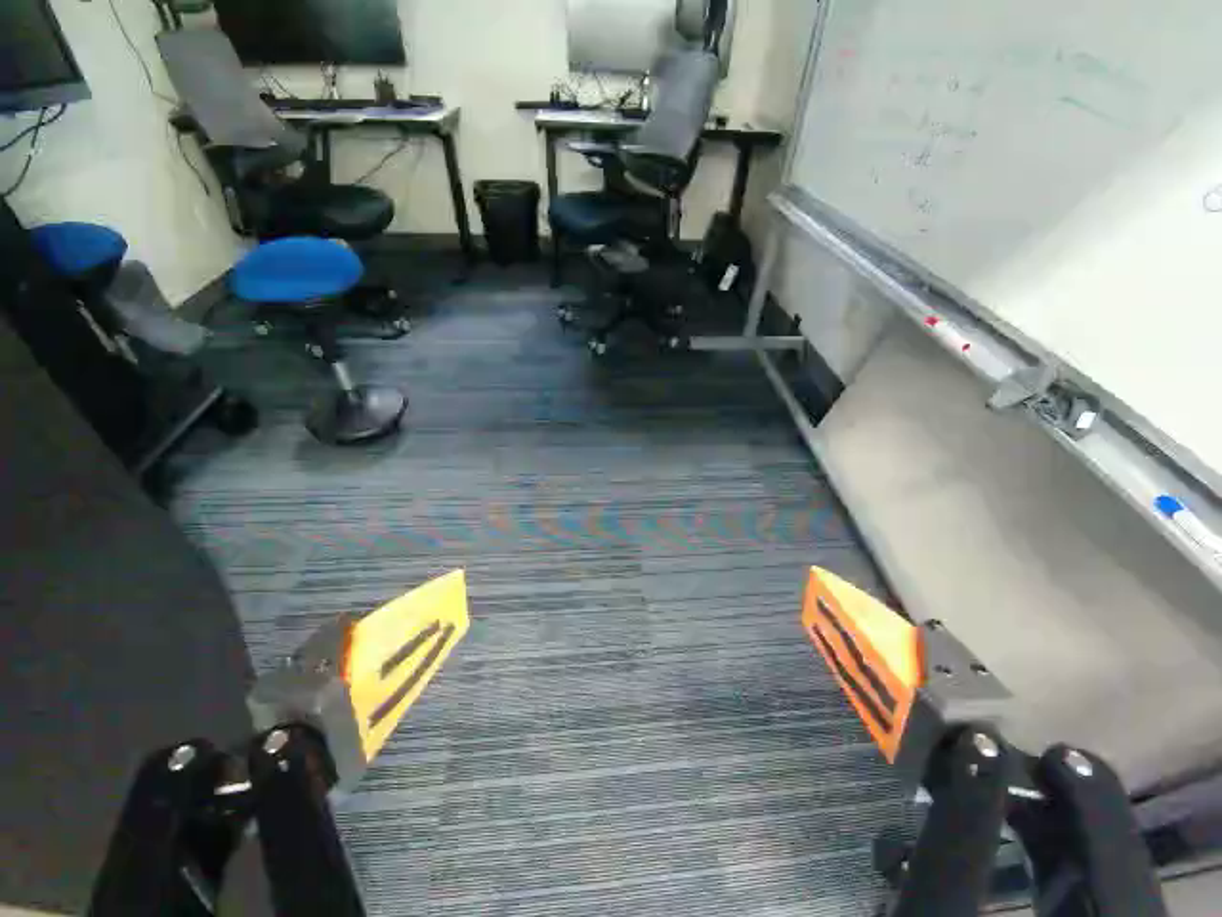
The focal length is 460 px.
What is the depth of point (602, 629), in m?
1.101
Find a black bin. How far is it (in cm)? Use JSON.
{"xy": [506, 201], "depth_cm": 254.9}
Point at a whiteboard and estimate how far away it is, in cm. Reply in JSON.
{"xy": [1028, 144], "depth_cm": 73.9}
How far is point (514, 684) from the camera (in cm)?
100.0
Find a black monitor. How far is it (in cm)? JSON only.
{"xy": [270, 29], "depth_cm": 204.9}
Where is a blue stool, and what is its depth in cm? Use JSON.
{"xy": [298, 277], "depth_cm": 118.1}
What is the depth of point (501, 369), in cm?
191.8
